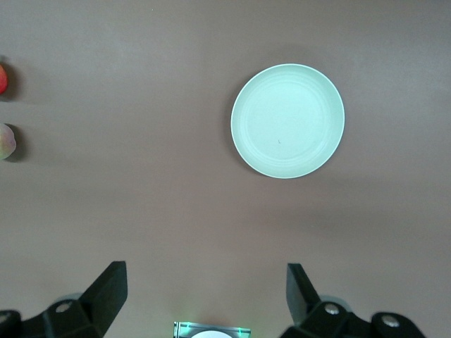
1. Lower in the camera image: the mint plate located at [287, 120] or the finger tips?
the finger tips
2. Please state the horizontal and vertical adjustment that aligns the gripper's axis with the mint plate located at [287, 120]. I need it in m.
right by 0.138 metres; up by 0.114 metres
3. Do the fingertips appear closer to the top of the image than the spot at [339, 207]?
no
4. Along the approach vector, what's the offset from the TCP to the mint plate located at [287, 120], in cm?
40.8 centimetres
